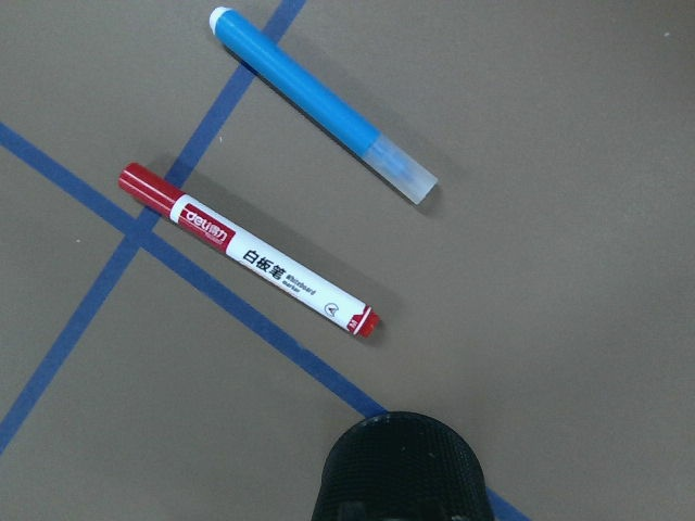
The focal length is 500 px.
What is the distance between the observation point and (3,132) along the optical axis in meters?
0.263

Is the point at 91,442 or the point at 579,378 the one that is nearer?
the point at 579,378

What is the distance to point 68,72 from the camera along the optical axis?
25.7cm

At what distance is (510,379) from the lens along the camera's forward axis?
247mm

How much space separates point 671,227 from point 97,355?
296 mm

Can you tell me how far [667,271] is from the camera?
0.777 feet

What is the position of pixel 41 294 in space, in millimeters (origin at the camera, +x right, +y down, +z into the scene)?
(-164, 19, 268)

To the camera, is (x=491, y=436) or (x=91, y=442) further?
(x=91, y=442)

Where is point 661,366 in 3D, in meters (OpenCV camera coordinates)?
(0.151, 0.052, 0.240)

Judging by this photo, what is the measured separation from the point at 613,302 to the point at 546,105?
99 millimetres

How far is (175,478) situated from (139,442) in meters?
0.027

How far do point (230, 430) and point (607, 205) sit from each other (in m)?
0.219

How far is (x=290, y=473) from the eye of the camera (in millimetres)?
261

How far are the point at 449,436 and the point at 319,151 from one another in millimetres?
153

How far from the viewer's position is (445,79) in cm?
24.0

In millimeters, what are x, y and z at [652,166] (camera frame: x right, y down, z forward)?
(143, -43, 234)

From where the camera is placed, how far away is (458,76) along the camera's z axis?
0.786 ft

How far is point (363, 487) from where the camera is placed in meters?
0.209

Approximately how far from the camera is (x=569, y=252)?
0.240m

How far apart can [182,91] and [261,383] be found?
154mm

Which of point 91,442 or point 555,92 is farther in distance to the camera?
point 91,442
